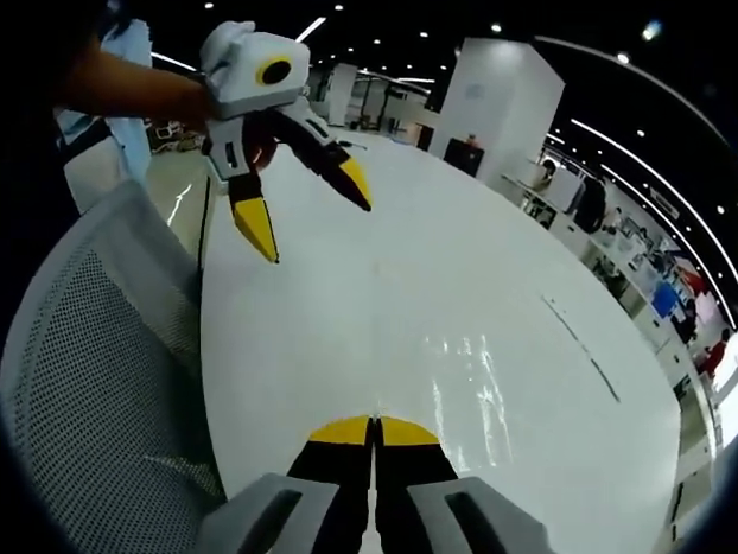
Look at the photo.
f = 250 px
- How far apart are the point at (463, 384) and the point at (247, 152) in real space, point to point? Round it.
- 0.30 metres
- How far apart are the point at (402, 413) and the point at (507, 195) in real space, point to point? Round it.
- 2.81 metres
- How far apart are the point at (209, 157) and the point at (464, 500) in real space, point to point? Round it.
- 0.23 metres
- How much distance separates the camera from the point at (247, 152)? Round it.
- 0.16 metres
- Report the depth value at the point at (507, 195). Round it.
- 2.34 metres
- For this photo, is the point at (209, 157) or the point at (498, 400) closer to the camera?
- The point at (209, 157)
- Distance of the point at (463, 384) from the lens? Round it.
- 0.24 metres
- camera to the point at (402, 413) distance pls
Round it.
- 0.20 metres
